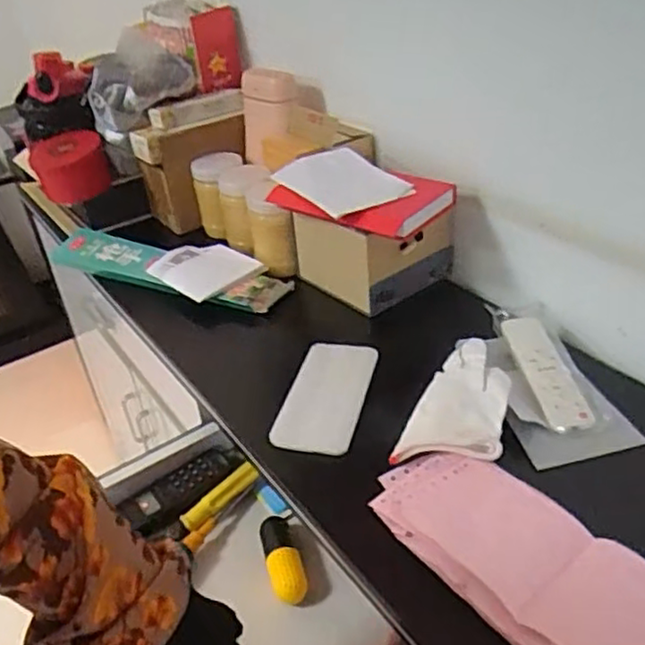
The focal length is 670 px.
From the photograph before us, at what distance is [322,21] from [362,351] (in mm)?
596

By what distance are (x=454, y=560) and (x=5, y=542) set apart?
285mm

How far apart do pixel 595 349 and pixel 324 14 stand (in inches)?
25.74

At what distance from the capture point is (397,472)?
0.552 meters

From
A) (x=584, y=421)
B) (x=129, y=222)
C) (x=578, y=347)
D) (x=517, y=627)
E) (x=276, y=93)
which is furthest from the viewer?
(x=129, y=222)

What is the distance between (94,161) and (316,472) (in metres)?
0.542

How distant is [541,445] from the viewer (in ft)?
1.871

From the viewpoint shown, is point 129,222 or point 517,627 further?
point 129,222

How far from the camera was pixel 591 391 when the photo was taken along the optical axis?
0.627m

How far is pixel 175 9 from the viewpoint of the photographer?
94.3 centimetres

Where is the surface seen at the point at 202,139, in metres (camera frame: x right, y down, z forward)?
(-0.171, -0.261, 0.950)

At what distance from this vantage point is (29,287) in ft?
7.060

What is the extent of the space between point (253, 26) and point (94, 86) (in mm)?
273

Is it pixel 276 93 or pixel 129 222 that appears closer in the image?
pixel 276 93

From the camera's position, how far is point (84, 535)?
13.48 inches

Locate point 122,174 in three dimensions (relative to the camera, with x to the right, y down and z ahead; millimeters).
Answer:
(-295, -217, 980)

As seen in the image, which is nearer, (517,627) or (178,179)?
(517,627)

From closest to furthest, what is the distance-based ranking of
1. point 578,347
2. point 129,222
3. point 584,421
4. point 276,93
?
point 584,421
point 578,347
point 276,93
point 129,222

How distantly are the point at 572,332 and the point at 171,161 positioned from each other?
0.567 metres

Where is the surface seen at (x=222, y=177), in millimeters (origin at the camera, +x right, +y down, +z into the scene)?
(-131, -190, 873)

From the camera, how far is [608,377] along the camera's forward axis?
0.657 m

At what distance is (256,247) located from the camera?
0.867 meters

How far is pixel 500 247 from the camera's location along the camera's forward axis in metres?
0.736
